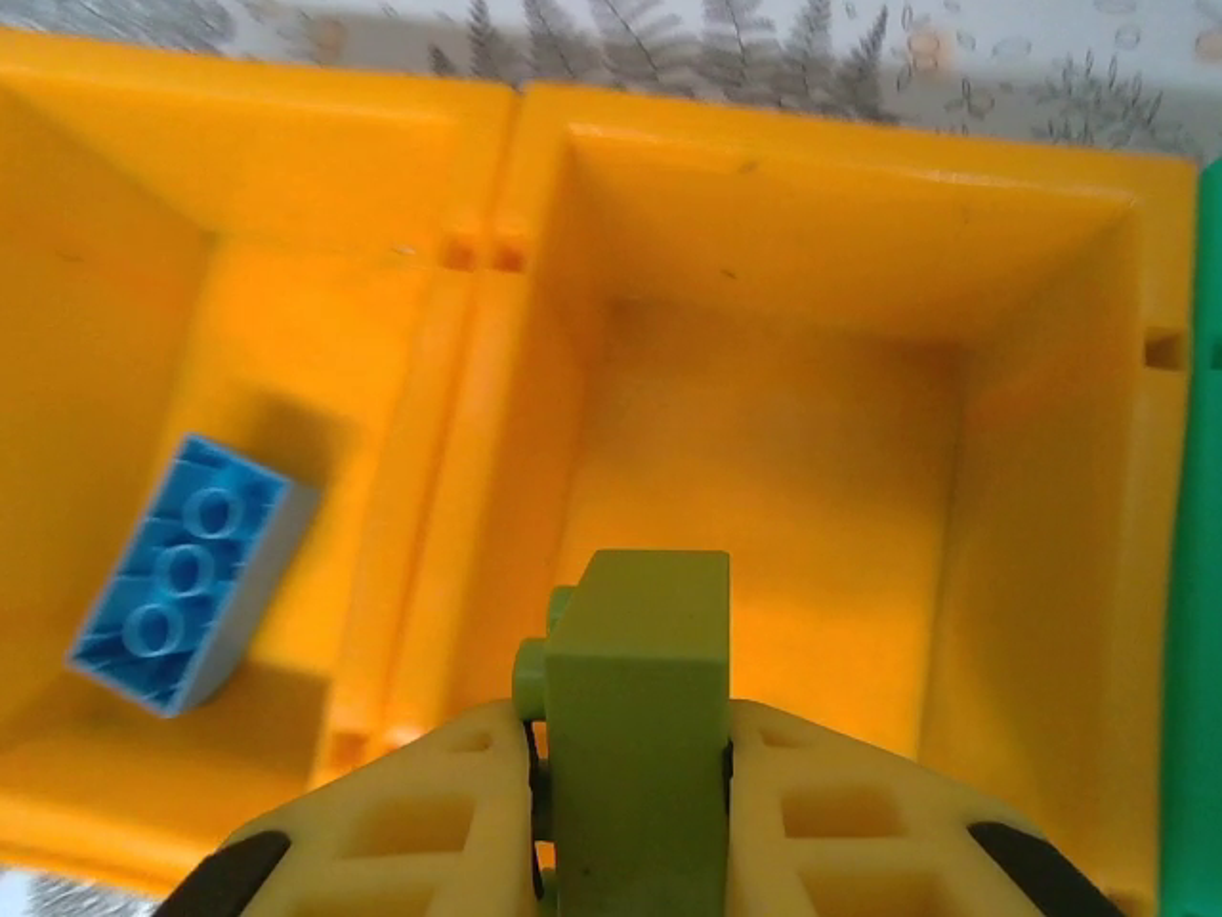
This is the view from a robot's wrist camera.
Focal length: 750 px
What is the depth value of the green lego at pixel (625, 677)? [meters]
Around 0.078 meters.

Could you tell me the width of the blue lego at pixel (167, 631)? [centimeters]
Around 3.6 centimeters.

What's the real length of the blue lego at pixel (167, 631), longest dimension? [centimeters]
Around 6.3 centimeters.

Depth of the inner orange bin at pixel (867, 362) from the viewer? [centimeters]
Around 20.0 centimeters.

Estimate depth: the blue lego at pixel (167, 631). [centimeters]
Around 18.6 centimeters.

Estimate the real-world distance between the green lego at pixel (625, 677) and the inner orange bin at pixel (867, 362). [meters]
Around 0.147 meters.

